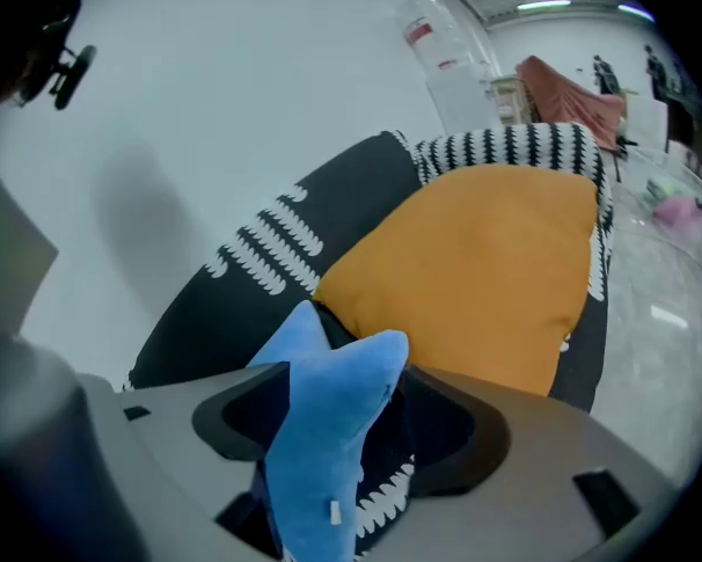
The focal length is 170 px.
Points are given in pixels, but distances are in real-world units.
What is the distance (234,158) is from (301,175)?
0.595 ft

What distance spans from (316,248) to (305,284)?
0.305 ft

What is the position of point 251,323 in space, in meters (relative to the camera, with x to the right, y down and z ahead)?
(-0.230, 0.099, 0.366)

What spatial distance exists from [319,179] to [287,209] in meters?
0.12

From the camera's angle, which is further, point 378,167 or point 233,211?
point 378,167

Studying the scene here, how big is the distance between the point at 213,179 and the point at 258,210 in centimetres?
13.6

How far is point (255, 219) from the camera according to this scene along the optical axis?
14.83 inches

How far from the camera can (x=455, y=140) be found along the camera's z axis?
1.401 ft

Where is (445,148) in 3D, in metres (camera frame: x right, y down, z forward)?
(0.314, -0.440, 0.461)

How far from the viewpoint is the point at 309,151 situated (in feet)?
1.40

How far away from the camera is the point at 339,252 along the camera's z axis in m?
0.45

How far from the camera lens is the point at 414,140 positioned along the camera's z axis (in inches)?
25.38

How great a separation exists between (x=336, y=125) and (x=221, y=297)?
0.59 m

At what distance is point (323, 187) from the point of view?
0.42m

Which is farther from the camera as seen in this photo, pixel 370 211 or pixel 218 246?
pixel 370 211

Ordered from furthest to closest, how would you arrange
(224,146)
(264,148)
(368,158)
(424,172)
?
(424,172) > (368,158) > (264,148) > (224,146)

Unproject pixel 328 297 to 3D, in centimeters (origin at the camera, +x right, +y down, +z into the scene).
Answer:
(-3.8, 2.7, 28.8)

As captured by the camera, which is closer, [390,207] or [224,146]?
[224,146]

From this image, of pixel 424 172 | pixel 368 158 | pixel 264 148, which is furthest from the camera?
pixel 424 172

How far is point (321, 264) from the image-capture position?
0.43 metres

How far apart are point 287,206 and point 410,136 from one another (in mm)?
662

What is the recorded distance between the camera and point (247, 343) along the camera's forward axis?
0.36m

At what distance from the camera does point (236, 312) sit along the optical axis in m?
0.35
